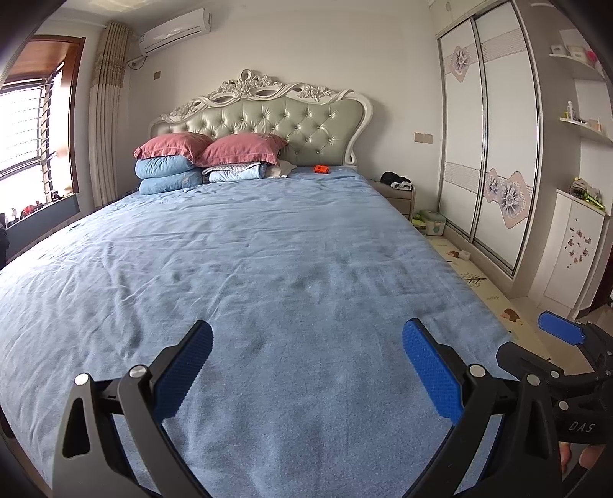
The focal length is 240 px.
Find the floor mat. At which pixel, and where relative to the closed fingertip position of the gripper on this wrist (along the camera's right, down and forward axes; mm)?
[494,290], offset (1184, 185, 1011)

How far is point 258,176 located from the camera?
148.2 cm

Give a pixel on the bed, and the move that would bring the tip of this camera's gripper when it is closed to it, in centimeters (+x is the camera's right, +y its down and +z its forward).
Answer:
(267, 276), offset (-6.8, 0.0, 26.8)

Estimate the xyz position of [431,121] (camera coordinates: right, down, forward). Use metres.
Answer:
(1.169, -1.269, 1.733)

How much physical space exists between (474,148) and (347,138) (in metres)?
1.071

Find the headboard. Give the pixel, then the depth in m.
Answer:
(264, 114), 1.733 m

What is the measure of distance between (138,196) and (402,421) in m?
2.012

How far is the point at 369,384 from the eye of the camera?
20.1cm

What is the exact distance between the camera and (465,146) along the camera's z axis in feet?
4.809

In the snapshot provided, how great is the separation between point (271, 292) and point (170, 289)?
0.606ft

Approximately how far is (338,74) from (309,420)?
227.8 cm

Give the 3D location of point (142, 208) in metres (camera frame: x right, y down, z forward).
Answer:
(-0.856, -0.244, 0.983)

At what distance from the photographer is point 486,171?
1283 mm

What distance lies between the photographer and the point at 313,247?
50.5 cm

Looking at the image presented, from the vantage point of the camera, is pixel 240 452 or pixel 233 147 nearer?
pixel 240 452

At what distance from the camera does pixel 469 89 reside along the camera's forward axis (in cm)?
117.6

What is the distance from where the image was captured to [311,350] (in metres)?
0.248

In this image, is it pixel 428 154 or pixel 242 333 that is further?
pixel 428 154

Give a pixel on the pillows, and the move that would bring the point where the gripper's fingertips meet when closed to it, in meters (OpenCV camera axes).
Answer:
(210, 150), offset (-0.703, -0.803, 1.355)

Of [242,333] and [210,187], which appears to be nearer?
[242,333]

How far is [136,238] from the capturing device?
609 millimetres
